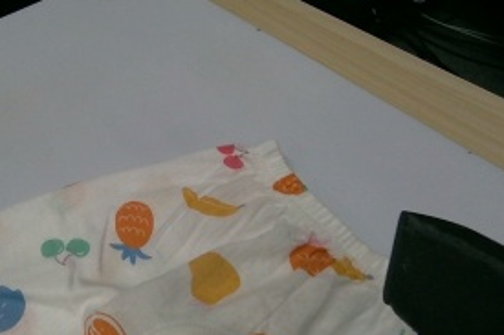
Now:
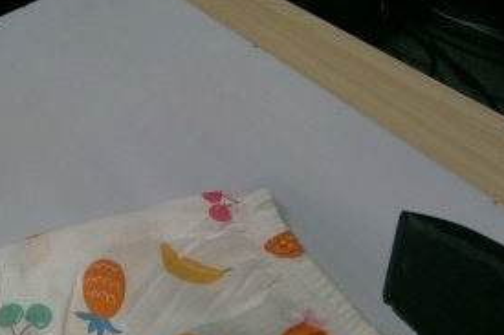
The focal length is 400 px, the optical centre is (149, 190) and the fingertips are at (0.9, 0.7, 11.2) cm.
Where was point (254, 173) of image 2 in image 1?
[261, 131]
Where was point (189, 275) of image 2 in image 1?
[209, 210]
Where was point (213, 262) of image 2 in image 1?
[229, 200]
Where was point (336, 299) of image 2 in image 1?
[334, 224]
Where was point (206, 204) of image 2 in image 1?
[220, 155]
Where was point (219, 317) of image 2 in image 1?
[236, 240]
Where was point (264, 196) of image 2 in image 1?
[271, 146]
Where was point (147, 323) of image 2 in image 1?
[174, 248]
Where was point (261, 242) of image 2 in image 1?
[269, 183]
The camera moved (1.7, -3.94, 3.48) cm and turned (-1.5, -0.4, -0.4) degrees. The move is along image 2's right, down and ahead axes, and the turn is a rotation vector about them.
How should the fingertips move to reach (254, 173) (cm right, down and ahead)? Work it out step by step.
Same point in image 1: (261, 131)
Lens distortion: small
Without the rotation = (261, 131) rotated by (1.5, 0.4, 0.4) degrees = (265, 121)
Disparity in y = 121 - 173 = -52 px
Pixels from centre = 121 - 190 = -69 px
Depth = (focal length * move down - pixels from centre * move ahead) / disparity = (400 * (-3.94) - (-69) * 3.48) / (-52) = (-1576 - (-240.12)) / (-52) = -1335.88 / (-52) = 25.7 cm
Right of the camera = (x - centre x) * depth / focal length = (254 - 149) * 25.7 / 400 = 6.7 cm
Down from the camera = (y - centre y) * depth / focal length = (173 - 190) * 25.7 / 400 = -1.1 cm
From the fingertips = (right, down, depth) - fingertips = (6.7, -1.1, 25.7) - (0.9, 0.7, 11.2) = (5.8, -1.8, 14.5) cm
Would closing now pinch that exact spot? no
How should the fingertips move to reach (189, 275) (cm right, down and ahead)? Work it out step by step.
Same point in image 1: (209, 210)
Lens distortion: small
Without the rotation = (209, 210) rotated by (1.5, 0.4, 0.4) degrees = (212, 200)
Disparity in y = 200 - 275 = -75 px
Pixels from centre = 200 - 190 = 10 px
Depth = (focal length * move down - pixels from centre * move ahead) / disparity = (400 * (-3.94) - 10 * 3.48) / (-75) = (-1576 - 34.8) / (-75) = -1610.8 / (-75) = 21.5 cm
Right of the camera = (x - centre x) * depth / focal length = (189 - 149) * 21.5 / 400 = 2.1 cm
Down from the camera = (y - centre y) * depth / focal length = (275 - 190) * 21.5 / 400 = 4.6 cm
From the fingertips = (right, down, depth) - fingertips = (2.1, 4.6, 21.5) - (0.9, 0.7, 11.2) = (1.2, 3.9, 10.3) cm
Would closing now pinch that exact spot? no
